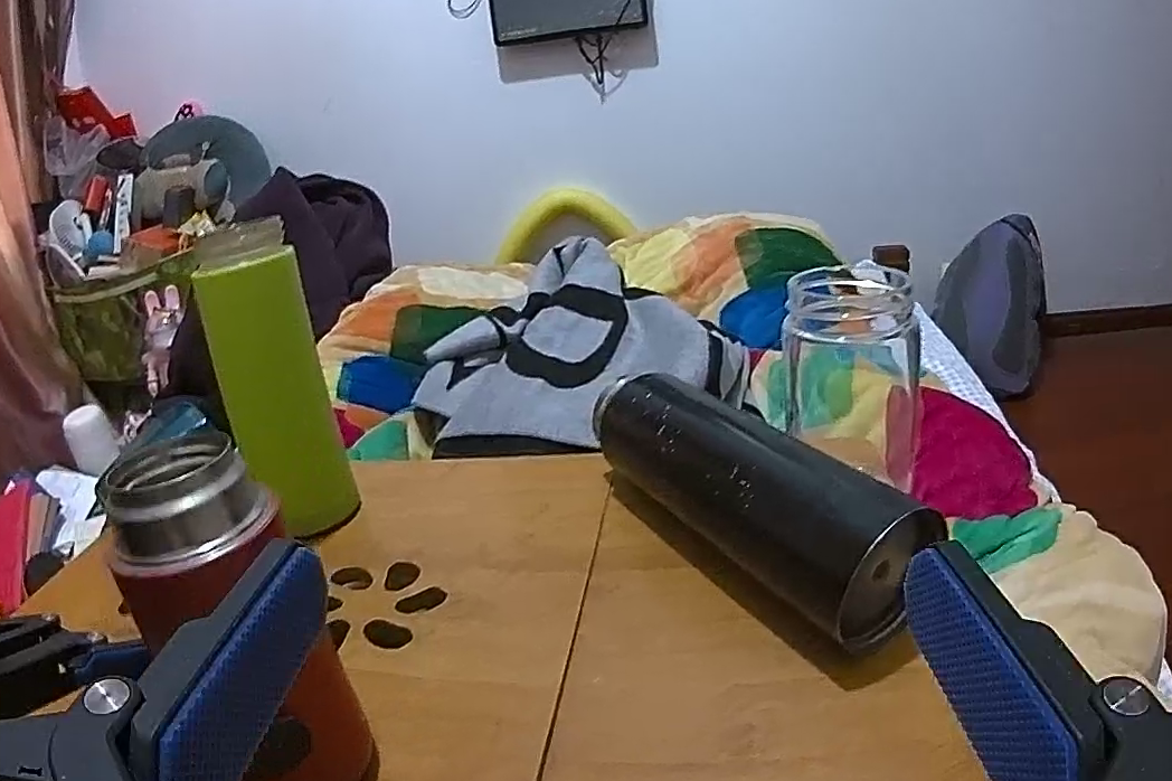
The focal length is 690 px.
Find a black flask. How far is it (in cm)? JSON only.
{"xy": [764, 520], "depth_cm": 26.5}
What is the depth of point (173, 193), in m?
1.655
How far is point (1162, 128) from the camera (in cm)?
156.1
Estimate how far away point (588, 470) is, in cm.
41.8
